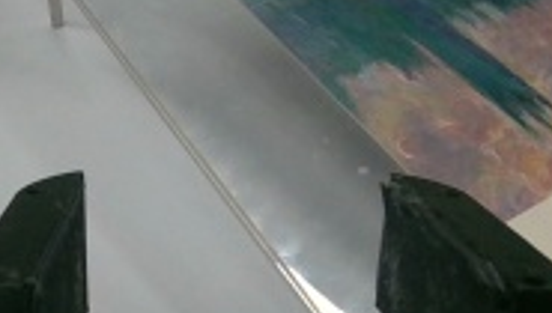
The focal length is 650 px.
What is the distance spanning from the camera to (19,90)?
26.3 cm

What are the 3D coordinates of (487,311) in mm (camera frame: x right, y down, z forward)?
(23, 18, 77)

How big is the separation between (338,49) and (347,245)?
6.2 centimetres

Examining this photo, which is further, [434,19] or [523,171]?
[434,19]

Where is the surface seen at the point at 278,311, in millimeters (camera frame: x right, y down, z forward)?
(0, 45, 188)

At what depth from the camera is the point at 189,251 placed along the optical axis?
202 mm

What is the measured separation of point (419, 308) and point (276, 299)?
0.337 feet

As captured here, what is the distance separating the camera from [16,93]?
0.860ft

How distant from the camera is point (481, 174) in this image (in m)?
0.187

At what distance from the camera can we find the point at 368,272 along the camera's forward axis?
0.660 ft

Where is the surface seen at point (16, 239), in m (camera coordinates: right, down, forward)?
(-0.032, 0.010, 0.075)

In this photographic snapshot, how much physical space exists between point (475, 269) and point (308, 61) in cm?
13.4

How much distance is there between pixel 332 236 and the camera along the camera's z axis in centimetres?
21.1

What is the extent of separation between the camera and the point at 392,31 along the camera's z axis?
22.2 cm

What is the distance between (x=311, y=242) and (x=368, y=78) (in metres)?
0.054

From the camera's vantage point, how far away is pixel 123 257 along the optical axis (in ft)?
0.653

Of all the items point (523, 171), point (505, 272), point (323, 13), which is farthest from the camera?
point (323, 13)

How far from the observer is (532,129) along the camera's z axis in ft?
0.659

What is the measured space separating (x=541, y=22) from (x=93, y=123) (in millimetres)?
164

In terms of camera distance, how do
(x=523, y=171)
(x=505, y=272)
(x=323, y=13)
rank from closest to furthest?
(x=505, y=272) → (x=523, y=171) → (x=323, y=13)

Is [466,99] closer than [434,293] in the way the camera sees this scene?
No

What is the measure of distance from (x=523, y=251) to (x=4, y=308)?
2.39 inches

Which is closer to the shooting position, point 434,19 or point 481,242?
point 481,242
